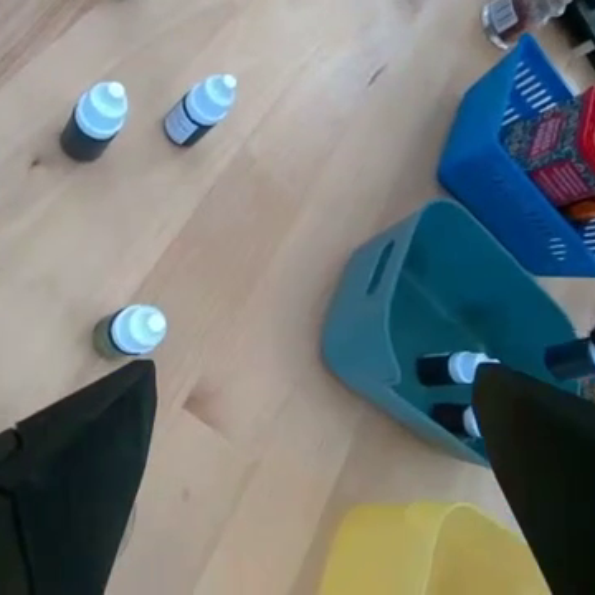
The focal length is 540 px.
Can you estimate how wide the small bottle at (x=200, y=109) actually is? Roughly is fine.
2 cm
How far apart, point to point, are the blue basket at (x=561, y=248) and the small bottle at (x=200, y=109)? Roughly is fine.
27 cm
I'd like to know which is nearer the camera: the blue basket or the small bottle at (x=200, y=109).
the small bottle
